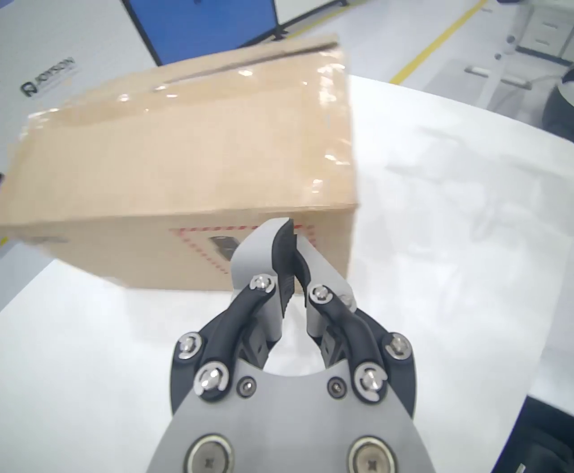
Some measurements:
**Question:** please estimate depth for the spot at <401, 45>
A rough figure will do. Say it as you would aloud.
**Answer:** seven feet

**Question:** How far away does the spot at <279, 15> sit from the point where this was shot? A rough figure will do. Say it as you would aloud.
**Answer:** eight feet

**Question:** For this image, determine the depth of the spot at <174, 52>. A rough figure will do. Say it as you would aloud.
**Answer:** six feet

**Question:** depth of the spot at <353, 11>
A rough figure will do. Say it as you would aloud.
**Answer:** nine feet

